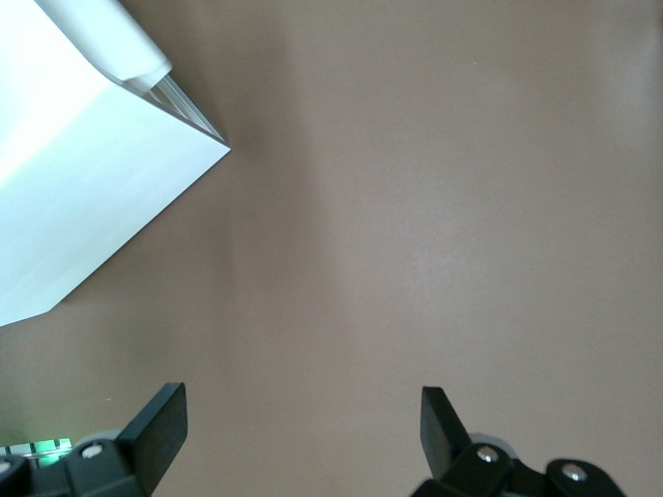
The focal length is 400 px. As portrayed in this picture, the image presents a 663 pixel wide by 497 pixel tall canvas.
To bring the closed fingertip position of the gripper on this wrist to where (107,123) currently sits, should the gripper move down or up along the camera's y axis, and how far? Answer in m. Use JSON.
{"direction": "up", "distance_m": 0.152}

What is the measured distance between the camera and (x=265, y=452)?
563mm

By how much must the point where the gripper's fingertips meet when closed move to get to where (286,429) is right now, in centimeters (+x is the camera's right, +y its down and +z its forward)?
(-5.6, 19.1, 39.4)

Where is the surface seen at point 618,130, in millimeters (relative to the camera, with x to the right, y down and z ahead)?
(357, -149, 497)

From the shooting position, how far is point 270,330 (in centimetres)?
55.0

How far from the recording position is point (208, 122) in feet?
1.745

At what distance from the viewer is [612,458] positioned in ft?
1.730

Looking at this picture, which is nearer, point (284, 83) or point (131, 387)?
point (284, 83)

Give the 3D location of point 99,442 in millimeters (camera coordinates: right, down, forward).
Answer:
(-71, 58, 120)

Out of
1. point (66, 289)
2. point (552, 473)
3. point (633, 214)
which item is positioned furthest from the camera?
point (66, 289)

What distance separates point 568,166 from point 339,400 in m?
0.429

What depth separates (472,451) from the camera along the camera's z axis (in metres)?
0.106

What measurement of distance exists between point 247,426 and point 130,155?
396mm

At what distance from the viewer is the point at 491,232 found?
0.518 meters

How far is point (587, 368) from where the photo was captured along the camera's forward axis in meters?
0.522

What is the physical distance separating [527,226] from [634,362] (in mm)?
227

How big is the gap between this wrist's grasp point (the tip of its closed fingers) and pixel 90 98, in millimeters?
235

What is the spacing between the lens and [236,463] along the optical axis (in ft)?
1.862

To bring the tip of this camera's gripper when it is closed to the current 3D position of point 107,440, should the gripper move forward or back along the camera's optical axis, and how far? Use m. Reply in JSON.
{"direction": "back", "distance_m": 0.048}

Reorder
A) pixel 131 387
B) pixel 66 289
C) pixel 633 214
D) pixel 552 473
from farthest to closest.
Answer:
pixel 131 387
pixel 66 289
pixel 633 214
pixel 552 473

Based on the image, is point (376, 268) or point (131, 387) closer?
point (376, 268)

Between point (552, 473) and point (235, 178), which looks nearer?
point (552, 473)

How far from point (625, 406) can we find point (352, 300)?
383 mm

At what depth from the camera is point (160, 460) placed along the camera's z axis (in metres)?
0.128

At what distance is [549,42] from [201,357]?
2.021ft

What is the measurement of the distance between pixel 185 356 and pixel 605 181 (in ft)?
1.980

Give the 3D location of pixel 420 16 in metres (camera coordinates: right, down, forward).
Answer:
(0.109, -0.298, 0.505)
